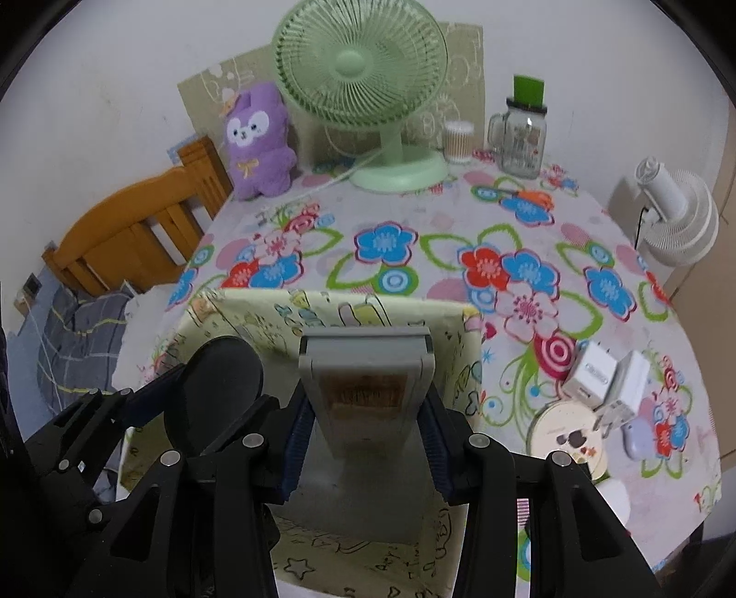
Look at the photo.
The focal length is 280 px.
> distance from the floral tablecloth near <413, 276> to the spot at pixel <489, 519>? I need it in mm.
approximately 268 millimetres
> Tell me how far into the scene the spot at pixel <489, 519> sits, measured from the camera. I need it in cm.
approximately 4.8 centimetres
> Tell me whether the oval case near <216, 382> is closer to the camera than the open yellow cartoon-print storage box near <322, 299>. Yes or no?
yes
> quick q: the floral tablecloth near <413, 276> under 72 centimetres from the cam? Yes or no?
yes
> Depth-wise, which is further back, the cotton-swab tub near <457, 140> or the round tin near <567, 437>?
the cotton-swab tub
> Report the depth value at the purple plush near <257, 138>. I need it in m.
approximately 0.390 metres
